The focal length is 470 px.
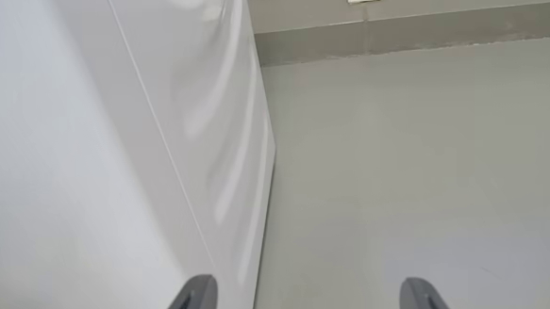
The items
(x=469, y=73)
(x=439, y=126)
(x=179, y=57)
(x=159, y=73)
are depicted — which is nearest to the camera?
(x=159, y=73)

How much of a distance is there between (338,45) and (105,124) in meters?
0.771

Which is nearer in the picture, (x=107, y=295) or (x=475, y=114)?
(x=107, y=295)

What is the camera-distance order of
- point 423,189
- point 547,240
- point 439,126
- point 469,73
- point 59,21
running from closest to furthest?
point 59,21 < point 547,240 < point 423,189 < point 439,126 < point 469,73

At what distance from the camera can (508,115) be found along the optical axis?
0.730 metres

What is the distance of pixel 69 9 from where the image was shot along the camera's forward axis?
226 mm

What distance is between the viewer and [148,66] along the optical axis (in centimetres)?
30.1

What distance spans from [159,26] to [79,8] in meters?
0.091

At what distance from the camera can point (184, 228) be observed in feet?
1.107

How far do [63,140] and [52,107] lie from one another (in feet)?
0.069

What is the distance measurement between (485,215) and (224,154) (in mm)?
348

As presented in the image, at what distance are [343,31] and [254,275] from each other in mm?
595

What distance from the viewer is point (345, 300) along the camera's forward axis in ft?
1.679

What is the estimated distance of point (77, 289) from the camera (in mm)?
346

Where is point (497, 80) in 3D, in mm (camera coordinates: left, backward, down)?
(-389, -815, -129)

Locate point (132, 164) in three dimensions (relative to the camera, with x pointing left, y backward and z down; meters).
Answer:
(0.082, -0.273, 0.006)

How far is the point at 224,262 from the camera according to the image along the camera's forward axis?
41.7 centimetres

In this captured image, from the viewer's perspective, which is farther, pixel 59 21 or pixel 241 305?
pixel 241 305

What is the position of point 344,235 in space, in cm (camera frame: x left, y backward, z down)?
(-9.1, -59.3, 10.5)

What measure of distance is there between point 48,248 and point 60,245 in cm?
1.0

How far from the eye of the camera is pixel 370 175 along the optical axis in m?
0.679

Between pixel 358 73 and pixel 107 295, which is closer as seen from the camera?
pixel 107 295

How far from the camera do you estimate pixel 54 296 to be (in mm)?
355
